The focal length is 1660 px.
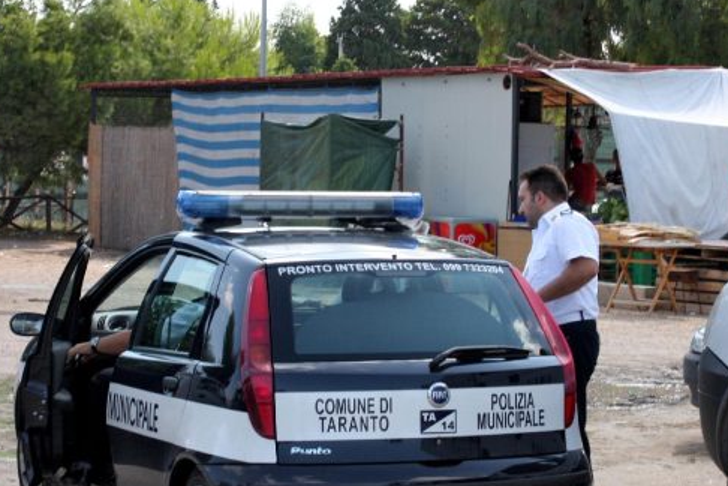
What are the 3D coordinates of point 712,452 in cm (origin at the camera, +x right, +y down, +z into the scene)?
(160, 96, 757)

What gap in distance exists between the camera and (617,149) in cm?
2197

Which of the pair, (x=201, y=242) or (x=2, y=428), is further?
(x=2, y=428)

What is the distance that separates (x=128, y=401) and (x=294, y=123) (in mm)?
18845

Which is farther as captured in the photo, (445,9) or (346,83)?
(445,9)

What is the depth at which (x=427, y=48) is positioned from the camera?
3046 inches

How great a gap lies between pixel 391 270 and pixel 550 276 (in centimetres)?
141

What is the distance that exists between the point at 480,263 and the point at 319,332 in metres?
0.84

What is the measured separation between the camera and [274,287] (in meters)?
6.44

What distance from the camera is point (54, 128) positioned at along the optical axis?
33.7 m

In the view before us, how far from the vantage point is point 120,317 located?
848 cm

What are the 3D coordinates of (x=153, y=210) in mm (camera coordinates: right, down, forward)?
(-3752, -574, 29612)

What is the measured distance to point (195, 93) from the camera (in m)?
28.5

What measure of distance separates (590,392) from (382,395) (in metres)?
7.08

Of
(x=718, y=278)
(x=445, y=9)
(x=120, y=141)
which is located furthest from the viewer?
(x=445, y=9)

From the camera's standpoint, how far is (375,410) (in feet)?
20.4

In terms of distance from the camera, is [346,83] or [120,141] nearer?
[346,83]

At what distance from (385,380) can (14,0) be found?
2886cm

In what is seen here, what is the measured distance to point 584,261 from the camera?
775cm

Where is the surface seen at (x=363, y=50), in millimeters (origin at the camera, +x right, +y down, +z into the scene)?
(-34, -9190, 79234)

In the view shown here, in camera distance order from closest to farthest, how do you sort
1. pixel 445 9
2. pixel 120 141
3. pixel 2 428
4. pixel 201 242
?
pixel 201 242 < pixel 2 428 < pixel 120 141 < pixel 445 9

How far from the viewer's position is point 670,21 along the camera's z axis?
1360 inches

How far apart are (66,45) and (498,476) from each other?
28.8 metres
